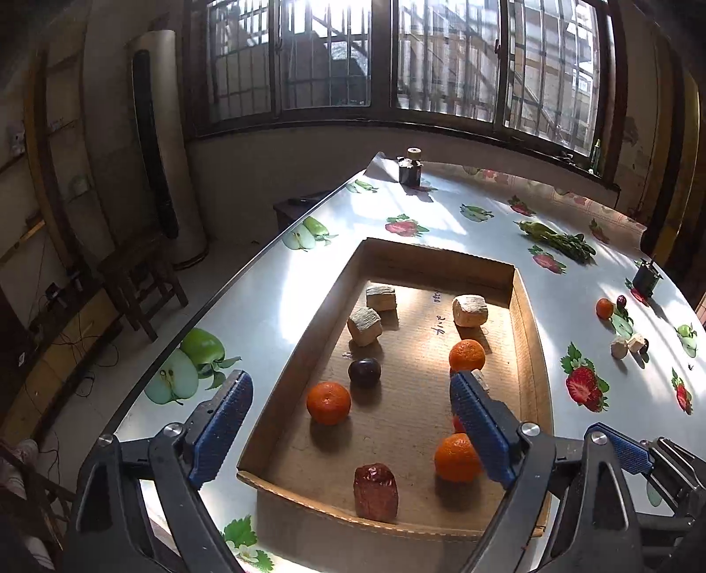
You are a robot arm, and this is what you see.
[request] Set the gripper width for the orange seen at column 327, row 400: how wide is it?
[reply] 3.3 cm
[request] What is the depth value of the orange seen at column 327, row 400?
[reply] 18.4 cm
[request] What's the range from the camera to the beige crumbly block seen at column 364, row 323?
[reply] 23.9 cm
